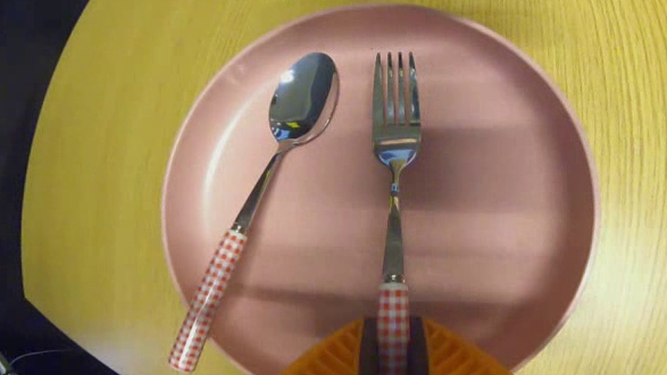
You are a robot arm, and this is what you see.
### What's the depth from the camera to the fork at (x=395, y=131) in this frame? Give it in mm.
169 millimetres

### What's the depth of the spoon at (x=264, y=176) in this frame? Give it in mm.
196 millimetres

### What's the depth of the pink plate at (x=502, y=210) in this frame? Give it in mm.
150 millimetres

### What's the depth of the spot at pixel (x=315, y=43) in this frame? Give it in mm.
193 millimetres

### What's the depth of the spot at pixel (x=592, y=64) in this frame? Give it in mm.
145 millimetres

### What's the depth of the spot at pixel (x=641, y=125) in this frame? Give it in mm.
130 millimetres

